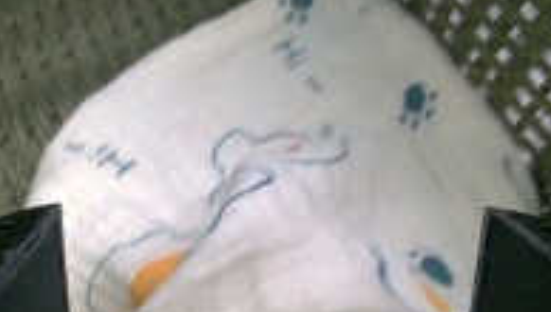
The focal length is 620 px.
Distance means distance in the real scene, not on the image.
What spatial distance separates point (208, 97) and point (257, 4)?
0.047 meters

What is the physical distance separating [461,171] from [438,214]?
0.055 ft

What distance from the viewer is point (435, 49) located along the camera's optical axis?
0.225 meters

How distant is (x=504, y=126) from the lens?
0.682 ft

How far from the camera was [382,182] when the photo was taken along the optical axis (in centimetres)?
20.4

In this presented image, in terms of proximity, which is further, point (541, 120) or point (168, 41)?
point (168, 41)

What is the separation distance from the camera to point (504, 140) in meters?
0.205

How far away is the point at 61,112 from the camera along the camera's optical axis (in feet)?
0.762

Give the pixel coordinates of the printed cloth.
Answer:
[276, 287]

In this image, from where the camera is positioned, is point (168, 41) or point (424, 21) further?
point (168, 41)

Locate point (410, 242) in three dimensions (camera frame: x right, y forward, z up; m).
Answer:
(0.040, 0.190, -0.026)

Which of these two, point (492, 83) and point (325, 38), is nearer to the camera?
point (492, 83)

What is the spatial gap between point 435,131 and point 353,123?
28 millimetres

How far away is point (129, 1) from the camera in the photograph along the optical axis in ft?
0.856

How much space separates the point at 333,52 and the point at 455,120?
0.174ft

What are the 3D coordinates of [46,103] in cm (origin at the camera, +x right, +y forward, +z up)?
(-8.9, 23.4, 2.0)

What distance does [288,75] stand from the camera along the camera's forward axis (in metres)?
0.236

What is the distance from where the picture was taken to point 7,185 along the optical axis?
21.6cm
